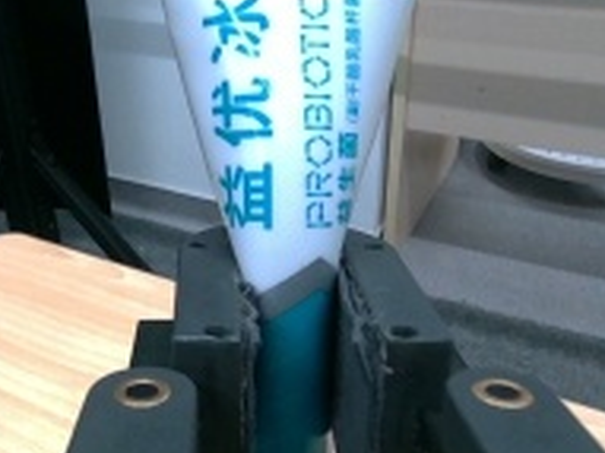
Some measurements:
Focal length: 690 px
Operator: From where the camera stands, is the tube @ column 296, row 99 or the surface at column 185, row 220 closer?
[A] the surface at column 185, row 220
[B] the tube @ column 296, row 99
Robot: B
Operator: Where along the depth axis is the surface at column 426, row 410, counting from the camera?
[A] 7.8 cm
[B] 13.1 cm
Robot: A
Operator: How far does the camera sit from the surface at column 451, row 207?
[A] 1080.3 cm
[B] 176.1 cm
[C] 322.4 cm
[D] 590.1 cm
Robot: B
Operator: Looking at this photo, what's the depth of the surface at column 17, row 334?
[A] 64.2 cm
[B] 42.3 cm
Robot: B
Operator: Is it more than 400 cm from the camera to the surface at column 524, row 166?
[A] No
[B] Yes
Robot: A
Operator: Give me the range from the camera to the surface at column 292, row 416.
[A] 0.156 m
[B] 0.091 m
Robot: B
